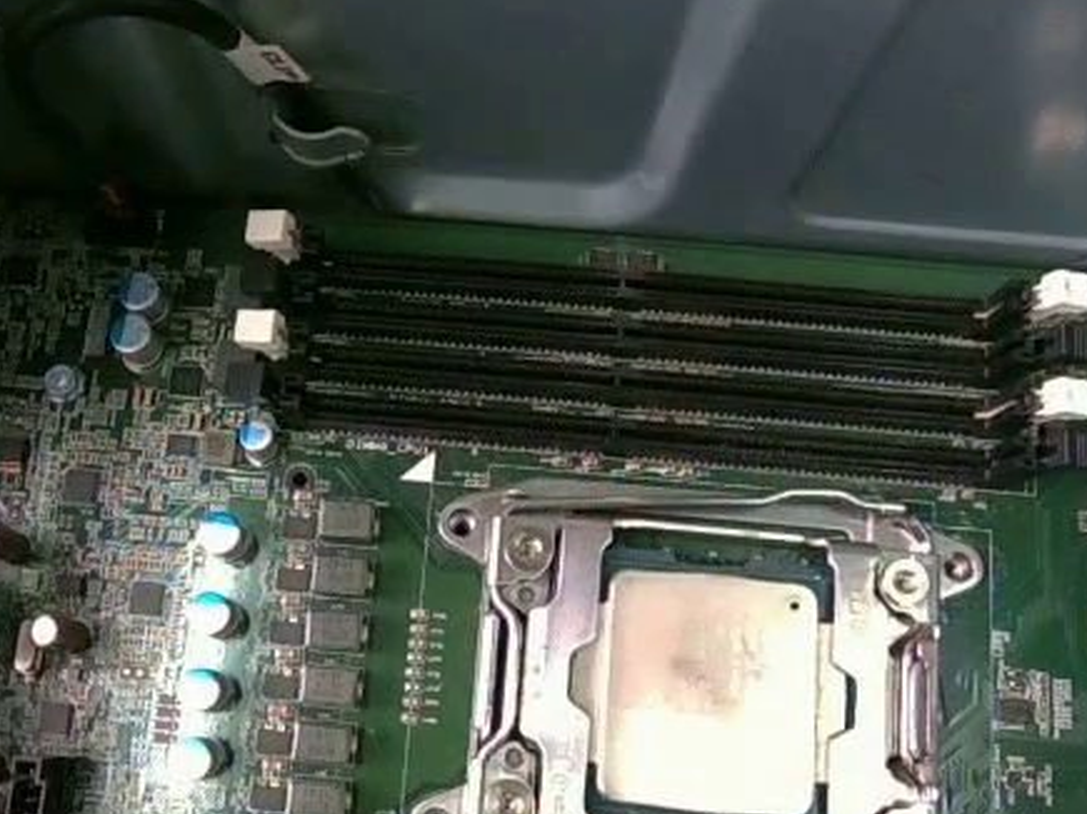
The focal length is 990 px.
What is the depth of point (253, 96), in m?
0.171
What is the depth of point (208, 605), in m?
0.180
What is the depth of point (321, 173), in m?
0.193
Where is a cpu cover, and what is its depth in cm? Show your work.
Position in the image: (705, 523)
Endpoints: (473, 701), (938, 701)
Size in pixels = 938 - 473 = 465 px
Physical size ~ 8.4 cm
Distance = focal length * physical size / size in pixels = 990 * 8.4 / 465 = 17.9 cm
